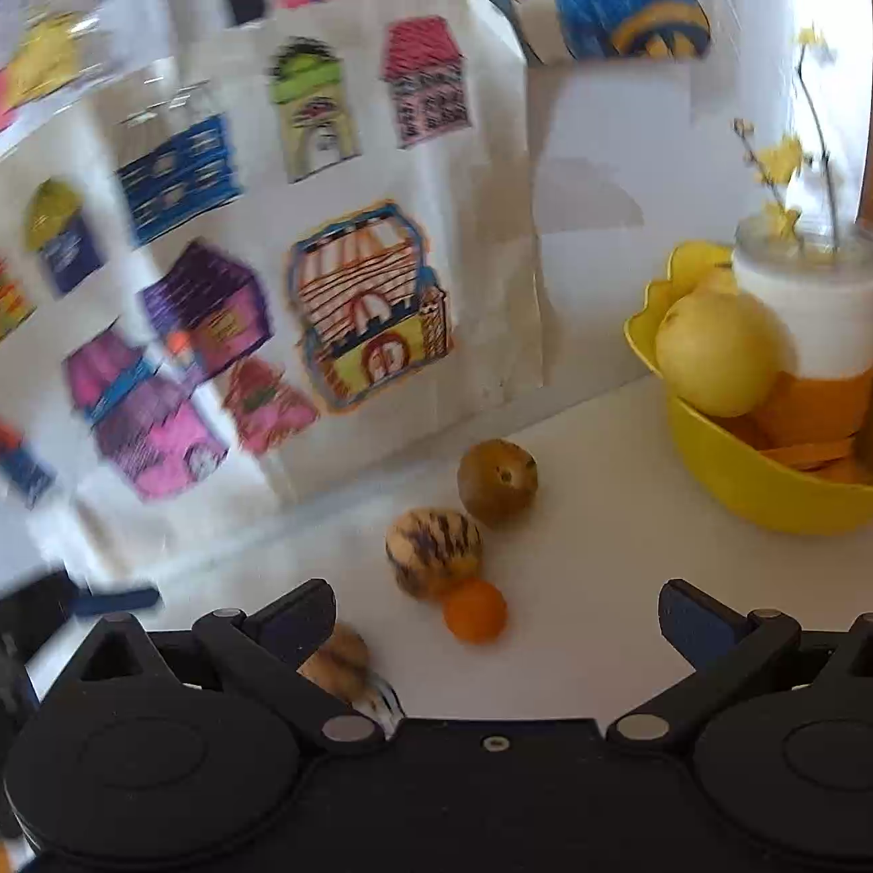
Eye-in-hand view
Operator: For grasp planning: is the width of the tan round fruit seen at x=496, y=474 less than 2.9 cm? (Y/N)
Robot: N.
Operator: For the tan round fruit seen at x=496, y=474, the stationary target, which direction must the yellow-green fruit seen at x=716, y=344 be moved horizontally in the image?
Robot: Left.
